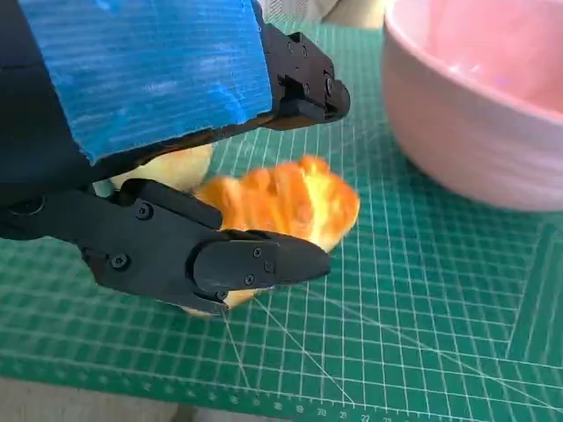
the surface at (349, 287) distance from viewpoint - 19.1 centimeters
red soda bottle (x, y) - no red soda bottle visible
bread (x, y) - (281, 198)
farther of the surface at (522, 320) and the surface at (503, 212) - the surface at (503, 212)
